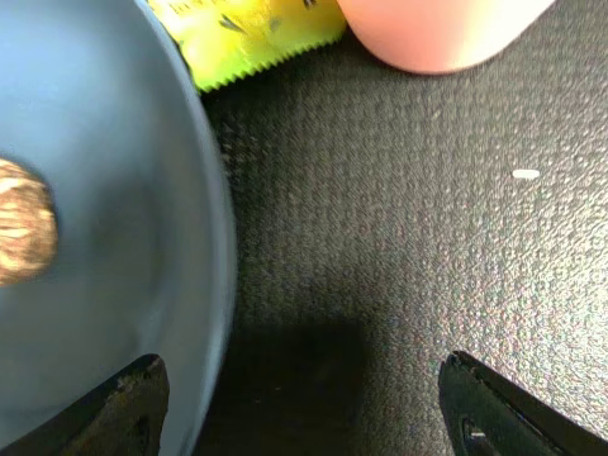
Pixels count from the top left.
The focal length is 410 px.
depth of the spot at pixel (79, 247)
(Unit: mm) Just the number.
145

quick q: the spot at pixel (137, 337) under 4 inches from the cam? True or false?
false

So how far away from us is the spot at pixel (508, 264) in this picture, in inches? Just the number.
4.7

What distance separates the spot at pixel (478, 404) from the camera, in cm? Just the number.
8.1

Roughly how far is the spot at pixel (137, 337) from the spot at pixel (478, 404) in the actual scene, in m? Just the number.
0.108

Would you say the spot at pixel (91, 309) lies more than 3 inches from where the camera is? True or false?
true

